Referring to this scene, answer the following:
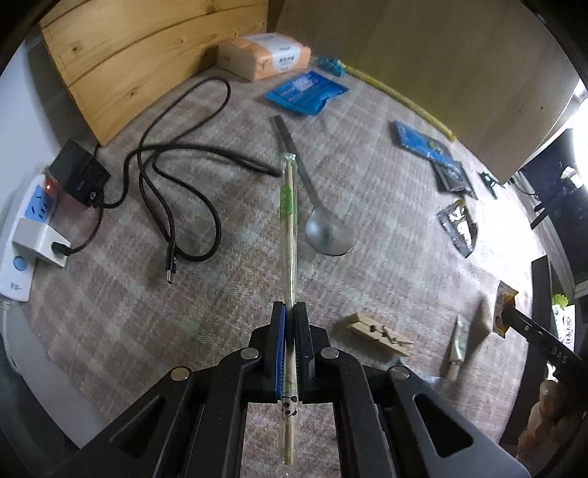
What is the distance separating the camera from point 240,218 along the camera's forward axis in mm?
163

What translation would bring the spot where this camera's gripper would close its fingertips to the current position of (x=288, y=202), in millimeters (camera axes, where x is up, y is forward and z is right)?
(66, 15, -2)

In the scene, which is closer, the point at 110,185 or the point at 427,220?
the point at 110,185

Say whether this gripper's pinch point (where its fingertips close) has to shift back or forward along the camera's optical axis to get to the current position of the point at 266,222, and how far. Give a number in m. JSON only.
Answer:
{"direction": "forward", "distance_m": 0.036}

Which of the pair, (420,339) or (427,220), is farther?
(427,220)

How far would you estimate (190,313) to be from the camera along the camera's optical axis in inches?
5.29

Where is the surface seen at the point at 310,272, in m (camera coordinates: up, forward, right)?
(-0.016, 0.160, 0.014)

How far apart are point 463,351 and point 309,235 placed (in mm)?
197

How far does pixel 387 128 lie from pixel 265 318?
26.9 centimetres

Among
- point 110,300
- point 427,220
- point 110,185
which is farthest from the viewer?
point 427,220

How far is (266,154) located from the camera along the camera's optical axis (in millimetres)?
188

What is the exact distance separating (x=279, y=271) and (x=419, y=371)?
147mm

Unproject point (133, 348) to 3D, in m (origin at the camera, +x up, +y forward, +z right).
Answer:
(-0.068, 0.117, -0.108)

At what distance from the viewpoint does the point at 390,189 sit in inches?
8.06

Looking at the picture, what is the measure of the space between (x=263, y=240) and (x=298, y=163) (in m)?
0.08

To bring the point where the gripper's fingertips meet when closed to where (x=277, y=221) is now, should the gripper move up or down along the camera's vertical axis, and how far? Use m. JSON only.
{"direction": "up", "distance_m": 0.056}

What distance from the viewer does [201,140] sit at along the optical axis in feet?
0.59

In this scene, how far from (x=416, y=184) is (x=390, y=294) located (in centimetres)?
13.5

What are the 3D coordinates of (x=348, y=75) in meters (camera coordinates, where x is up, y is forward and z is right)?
(0.289, 0.285, 0.096)

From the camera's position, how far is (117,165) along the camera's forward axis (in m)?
0.16

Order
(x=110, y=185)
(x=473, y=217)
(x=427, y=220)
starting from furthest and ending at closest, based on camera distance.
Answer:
(x=473, y=217) > (x=427, y=220) > (x=110, y=185)

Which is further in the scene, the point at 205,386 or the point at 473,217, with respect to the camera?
the point at 473,217

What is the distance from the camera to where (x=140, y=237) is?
0.14m

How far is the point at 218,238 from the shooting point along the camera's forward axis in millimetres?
149

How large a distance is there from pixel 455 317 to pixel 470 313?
3.0 cm

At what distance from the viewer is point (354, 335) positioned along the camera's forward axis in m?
0.15

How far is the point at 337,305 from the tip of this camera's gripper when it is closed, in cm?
4.2
